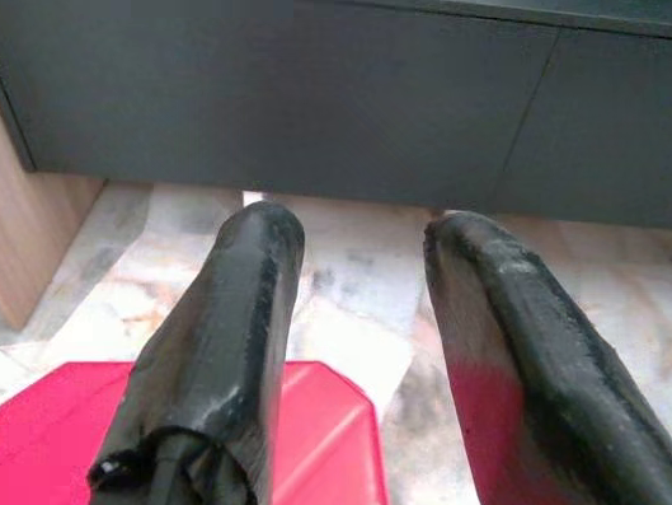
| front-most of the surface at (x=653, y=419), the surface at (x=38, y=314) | the surface at (x=653, y=419) |
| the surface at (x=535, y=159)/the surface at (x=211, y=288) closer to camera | the surface at (x=211, y=288) |
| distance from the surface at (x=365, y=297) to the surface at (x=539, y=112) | 0.463 m |
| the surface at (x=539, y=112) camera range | 0.750 m |
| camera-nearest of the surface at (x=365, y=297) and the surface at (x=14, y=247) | the surface at (x=14, y=247) |
